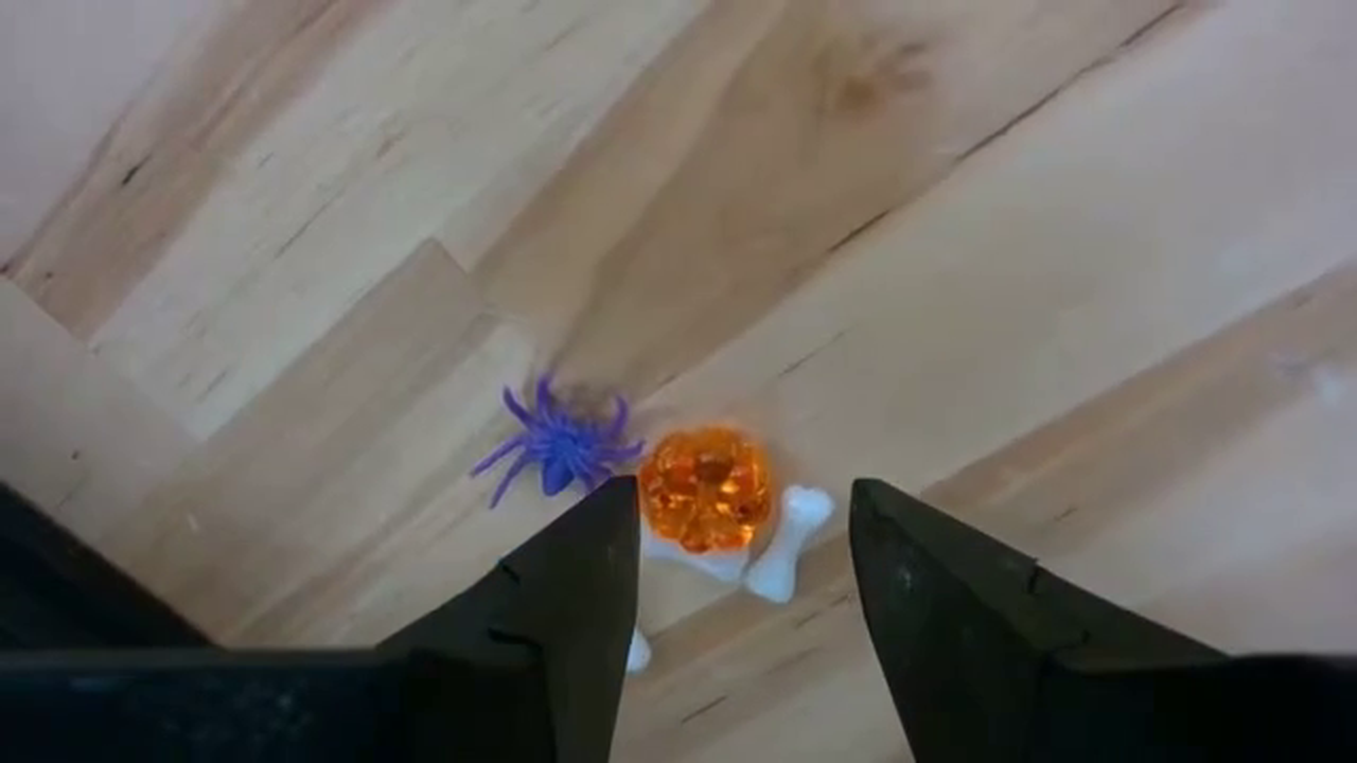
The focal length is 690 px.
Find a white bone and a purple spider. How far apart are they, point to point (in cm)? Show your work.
White bone: pixel (781, 547), depth ≈ 13.5 cm
Purple spider: pixel (556, 444), depth ≈ 12.7 cm
Difference across the image ≈ 4.7 cm
Depth difference = 13.5 − 12.7 = 0.8 cm
Distance = √(difference across the image² + depth difference²) = √(4.7² + 0.8²) = 4.8 cm
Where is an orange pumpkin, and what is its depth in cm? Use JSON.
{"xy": [707, 488], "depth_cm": 12.2}
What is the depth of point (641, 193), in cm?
10.7
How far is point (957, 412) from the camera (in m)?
0.119
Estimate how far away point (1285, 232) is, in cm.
10.2
